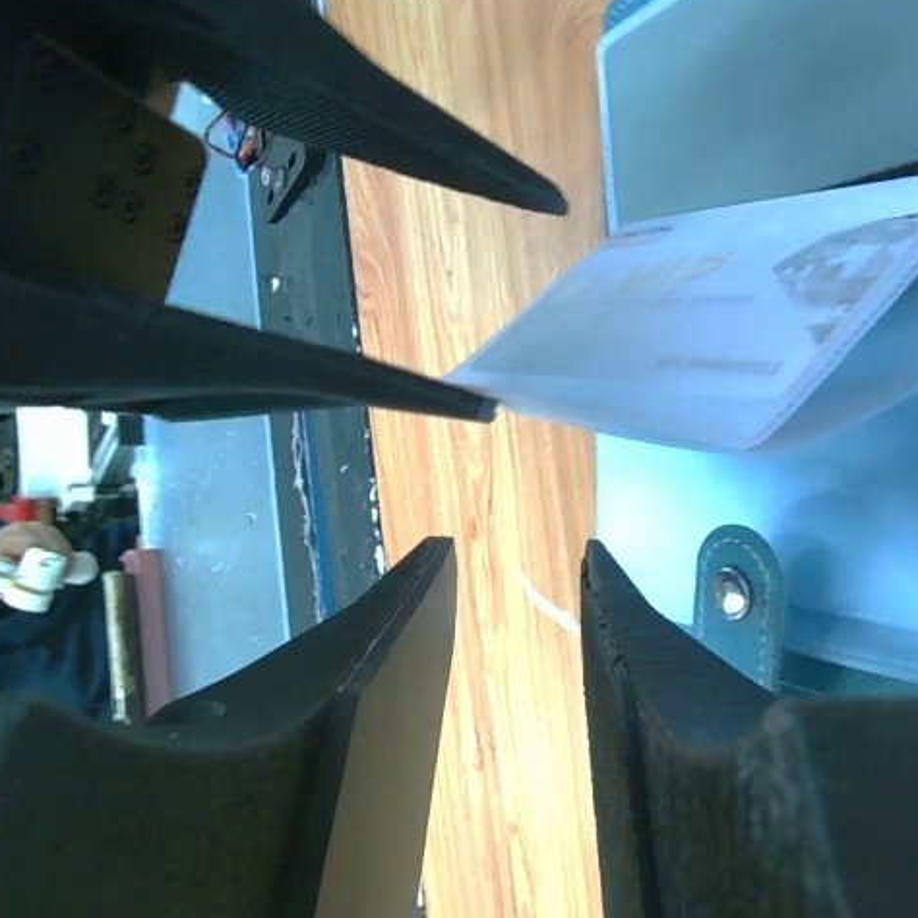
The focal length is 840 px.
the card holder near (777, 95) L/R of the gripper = right
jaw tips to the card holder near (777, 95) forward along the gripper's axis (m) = 0.072
